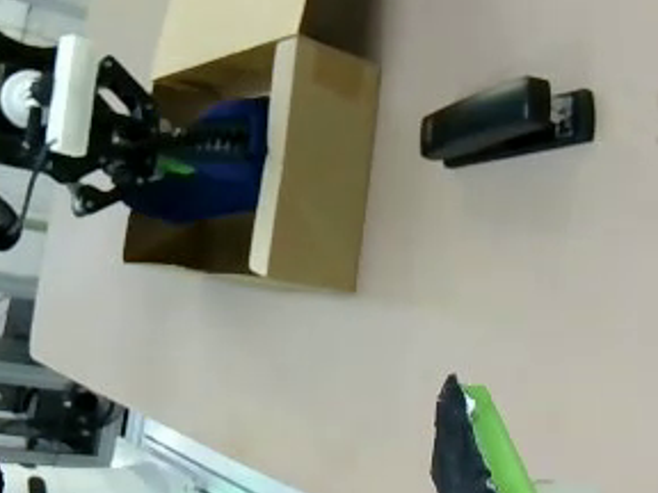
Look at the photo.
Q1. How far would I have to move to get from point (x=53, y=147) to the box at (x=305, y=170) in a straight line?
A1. Looks like 18.9 centimetres.

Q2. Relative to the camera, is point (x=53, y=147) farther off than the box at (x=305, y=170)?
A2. No

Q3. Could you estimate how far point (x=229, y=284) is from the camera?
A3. About 78.6 centimetres.

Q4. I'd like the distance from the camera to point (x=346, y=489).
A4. It's roughly 61.1 centimetres from the lens.

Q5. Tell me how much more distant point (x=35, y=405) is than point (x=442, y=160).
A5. Just about 218.6 centimetres.

